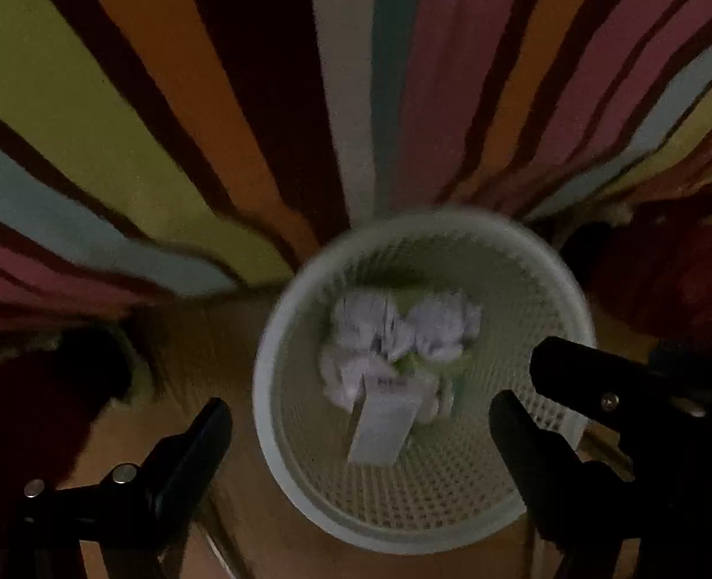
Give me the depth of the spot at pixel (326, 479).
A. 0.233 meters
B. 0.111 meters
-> A. 0.233 meters
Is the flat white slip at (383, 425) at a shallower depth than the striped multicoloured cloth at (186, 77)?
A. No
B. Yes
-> A. No
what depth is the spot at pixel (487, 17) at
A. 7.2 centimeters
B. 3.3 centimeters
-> A. 7.2 centimeters
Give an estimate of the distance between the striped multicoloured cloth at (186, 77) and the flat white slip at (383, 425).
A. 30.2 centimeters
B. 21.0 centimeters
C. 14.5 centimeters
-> A. 30.2 centimeters
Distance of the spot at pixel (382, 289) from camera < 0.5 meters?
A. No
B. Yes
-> B. Yes
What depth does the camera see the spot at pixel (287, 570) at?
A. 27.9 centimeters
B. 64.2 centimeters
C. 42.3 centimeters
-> C. 42.3 centimeters
